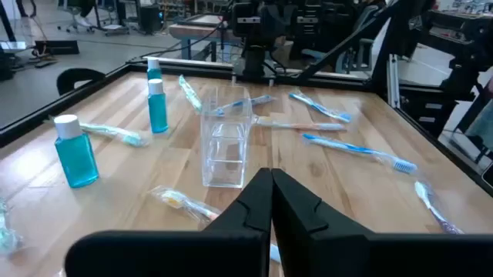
How long would the small blue bottle located at 72,143 be if I held it up to a ruler? Reply in plain English. I'd guess 3.6 inches.
Which is nearer in depth, the small blue bottle located at 72,143 or the toothbrush located at 403,165? Reply in plain English. The small blue bottle is nearer the lens.
